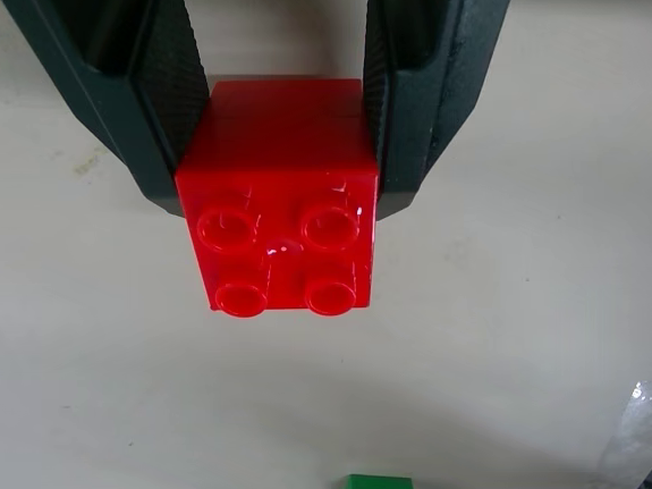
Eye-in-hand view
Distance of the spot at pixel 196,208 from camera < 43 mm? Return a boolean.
false
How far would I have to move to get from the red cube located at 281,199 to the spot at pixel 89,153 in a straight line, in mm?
roughly 68 mm
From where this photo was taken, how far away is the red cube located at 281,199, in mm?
roughly 70 mm
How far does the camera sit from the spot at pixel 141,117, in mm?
roughly 62 mm
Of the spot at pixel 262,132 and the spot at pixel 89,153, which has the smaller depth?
the spot at pixel 262,132
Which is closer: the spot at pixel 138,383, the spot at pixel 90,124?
the spot at pixel 90,124
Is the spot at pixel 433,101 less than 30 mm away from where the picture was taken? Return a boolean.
false
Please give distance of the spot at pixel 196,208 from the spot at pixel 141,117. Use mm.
roughly 16 mm
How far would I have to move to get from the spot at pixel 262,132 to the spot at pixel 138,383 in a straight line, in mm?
roughly 128 mm
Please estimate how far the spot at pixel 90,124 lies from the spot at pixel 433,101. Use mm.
roughly 48 mm
